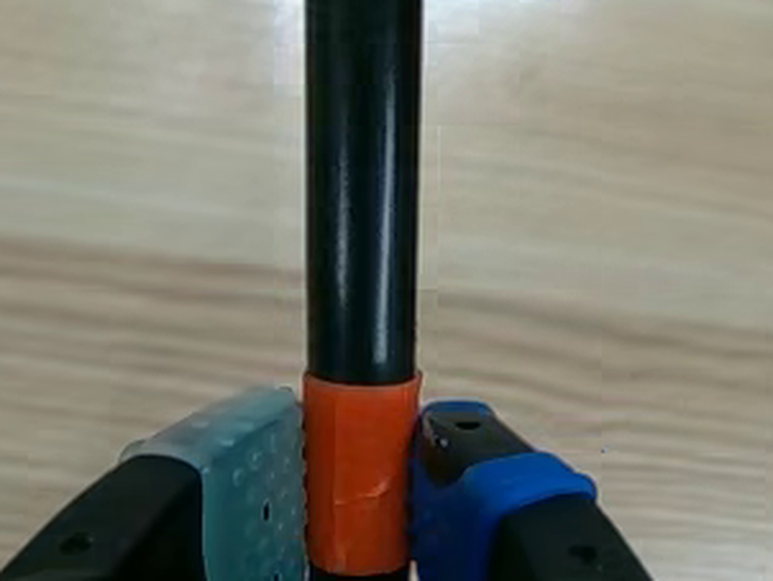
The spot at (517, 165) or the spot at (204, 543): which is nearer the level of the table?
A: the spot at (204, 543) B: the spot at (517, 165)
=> B
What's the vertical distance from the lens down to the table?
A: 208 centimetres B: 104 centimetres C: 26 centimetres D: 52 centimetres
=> C
